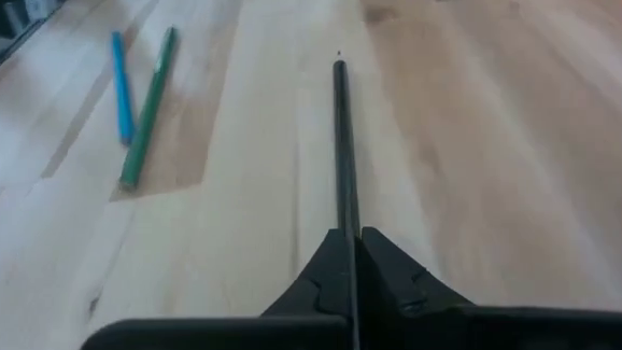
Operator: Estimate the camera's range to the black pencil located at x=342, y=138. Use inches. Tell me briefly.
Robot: Measured from the camera, the black pencil located at x=342, y=138 is 5.9 in away.
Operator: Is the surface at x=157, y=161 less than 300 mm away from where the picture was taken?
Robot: Yes
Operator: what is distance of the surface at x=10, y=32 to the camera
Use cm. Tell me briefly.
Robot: Looking through the camera, the surface at x=10, y=32 is about 36.7 cm away.
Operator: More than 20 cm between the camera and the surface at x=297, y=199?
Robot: No
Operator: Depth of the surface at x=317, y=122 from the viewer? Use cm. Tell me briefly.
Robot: The surface at x=317, y=122 lies at roughly 16.6 cm from the camera.
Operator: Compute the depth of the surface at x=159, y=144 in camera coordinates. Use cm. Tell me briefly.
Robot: The distance from the camera to the surface at x=159, y=144 is 18.3 cm.
